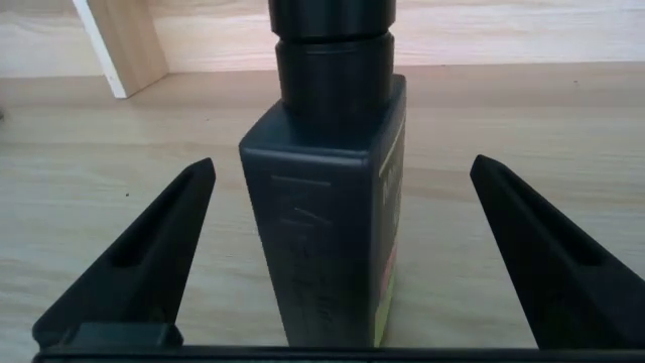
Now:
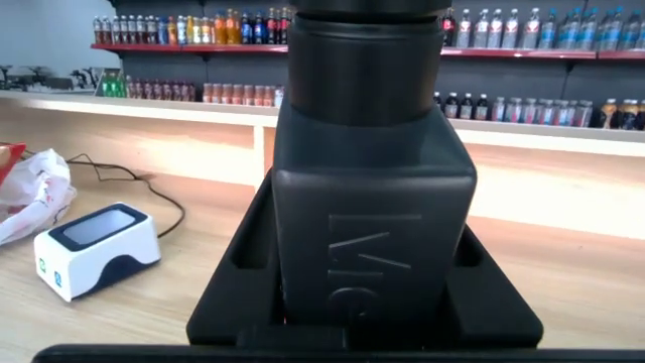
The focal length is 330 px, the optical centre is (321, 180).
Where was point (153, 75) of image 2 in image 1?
out of view
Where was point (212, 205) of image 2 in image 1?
[53, 106]
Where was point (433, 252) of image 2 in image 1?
on the gripper
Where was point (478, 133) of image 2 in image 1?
out of view
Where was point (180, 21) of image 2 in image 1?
out of view
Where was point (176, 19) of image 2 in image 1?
out of view
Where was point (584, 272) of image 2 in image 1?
[585, 112]
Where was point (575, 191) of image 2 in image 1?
out of view
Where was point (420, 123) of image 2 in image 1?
on the gripper
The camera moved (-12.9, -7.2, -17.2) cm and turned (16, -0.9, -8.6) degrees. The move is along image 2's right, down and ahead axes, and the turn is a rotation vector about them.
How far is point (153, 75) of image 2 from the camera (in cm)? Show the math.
Match in image 1: out of view, so can't triangulate
Estimated depth ~ 255.2 cm
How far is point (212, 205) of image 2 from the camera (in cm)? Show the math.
Match in image 1: (53, 106)
Lens distortion: small
Corrected for the turn = (53, 106) rotated by (-16, 0.9, 8.6) degrees = (78, 163)
Disparity in x = 78 - 212 = -134 px
Pixels from centre = 78 - 321 = -243 px
Depth = (focal length * move right - pixels from centre * move ahead) / disparity = (330 * (-12.9) - (-243) * (-17.2)) / (-134) = (-4257 - 4179.6) / (-134) = -8436.6 / (-134) = 63.0 cm
